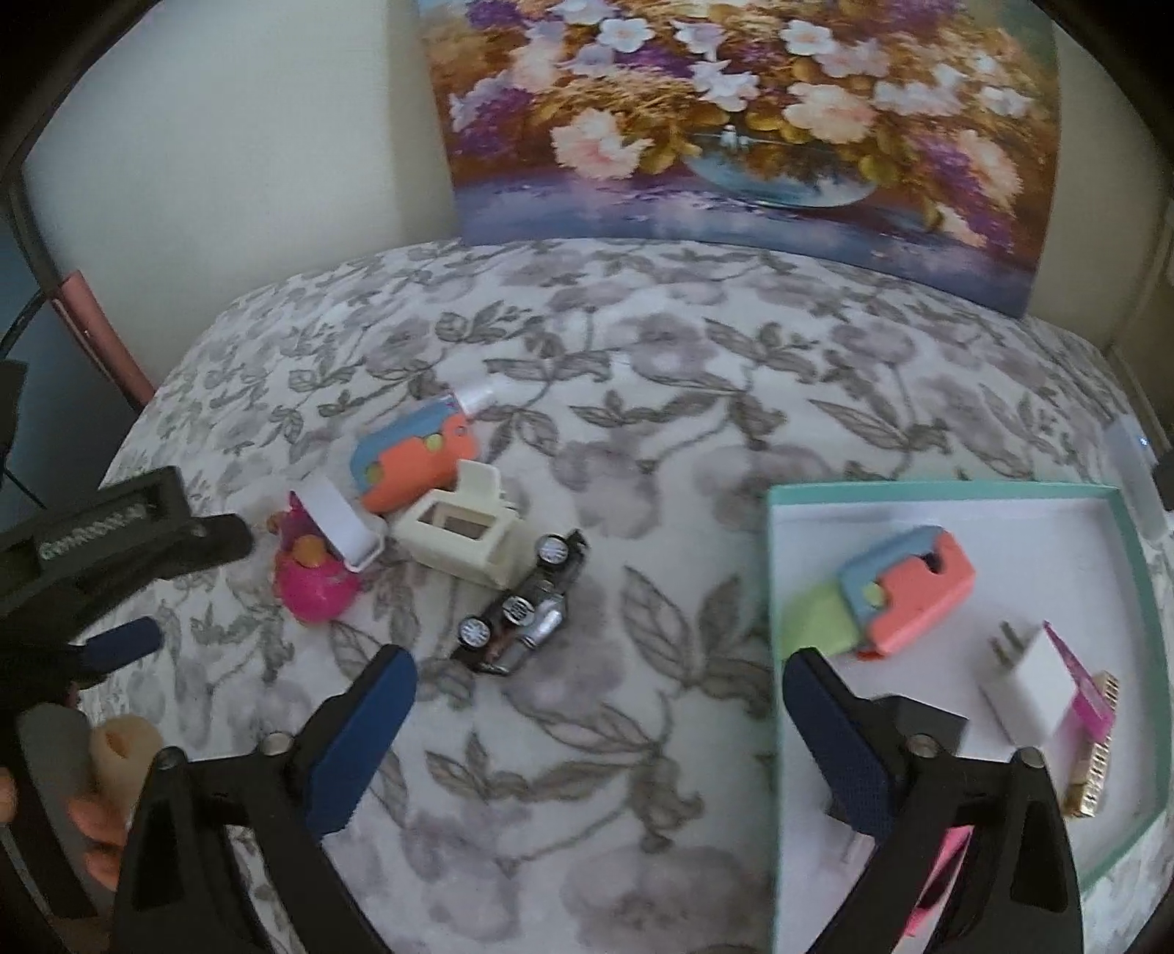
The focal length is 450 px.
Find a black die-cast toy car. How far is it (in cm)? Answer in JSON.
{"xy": [519, 621], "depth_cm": 16.6}
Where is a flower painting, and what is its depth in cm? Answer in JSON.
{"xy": [698, 140], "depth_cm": 26.9}
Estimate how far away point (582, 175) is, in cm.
31.7
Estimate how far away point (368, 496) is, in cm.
21.8
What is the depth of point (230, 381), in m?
0.354
